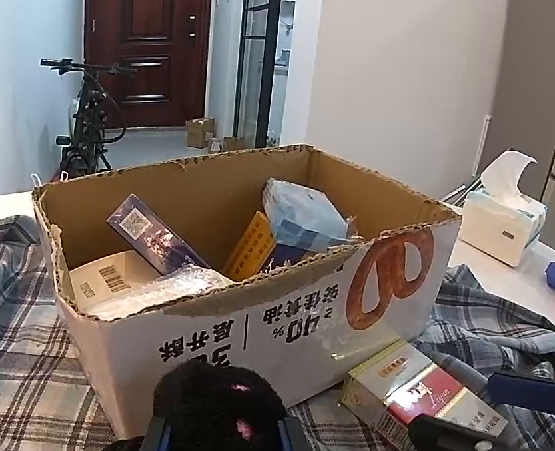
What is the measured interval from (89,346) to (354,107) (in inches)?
64.47

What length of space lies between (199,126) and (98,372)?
342.3 cm

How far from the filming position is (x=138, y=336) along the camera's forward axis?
12.4cm

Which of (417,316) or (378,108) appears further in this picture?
(378,108)

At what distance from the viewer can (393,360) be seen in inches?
8.73

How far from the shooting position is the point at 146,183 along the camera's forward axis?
0.785 ft

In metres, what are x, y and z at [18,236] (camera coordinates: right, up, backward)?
(-0.213, 0.001, -0.294)

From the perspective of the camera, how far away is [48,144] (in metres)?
2.269

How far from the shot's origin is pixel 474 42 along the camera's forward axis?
1620mm

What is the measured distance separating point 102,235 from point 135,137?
3.705 meters

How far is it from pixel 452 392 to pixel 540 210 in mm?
383

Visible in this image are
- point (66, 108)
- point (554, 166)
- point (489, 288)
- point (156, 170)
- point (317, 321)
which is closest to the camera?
point (317, 321)

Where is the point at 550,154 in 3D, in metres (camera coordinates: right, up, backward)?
(1.166, 0.375, -1.469)

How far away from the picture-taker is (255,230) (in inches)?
10.87

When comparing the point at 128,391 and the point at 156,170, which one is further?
the point at 156,170

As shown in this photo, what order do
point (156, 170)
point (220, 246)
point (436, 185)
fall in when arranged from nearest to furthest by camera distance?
point (156, 170)
point (220, 246)
point (436, 185)

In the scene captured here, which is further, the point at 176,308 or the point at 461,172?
the point at 461,172

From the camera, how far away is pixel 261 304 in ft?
0.505

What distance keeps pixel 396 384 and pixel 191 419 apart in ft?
0.466

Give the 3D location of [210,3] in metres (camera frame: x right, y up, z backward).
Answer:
(-0.561, 2.234, -3.598)

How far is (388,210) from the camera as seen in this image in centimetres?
27.1

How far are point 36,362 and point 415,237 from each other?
22.7 centimetres

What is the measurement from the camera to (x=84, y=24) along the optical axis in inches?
130.58
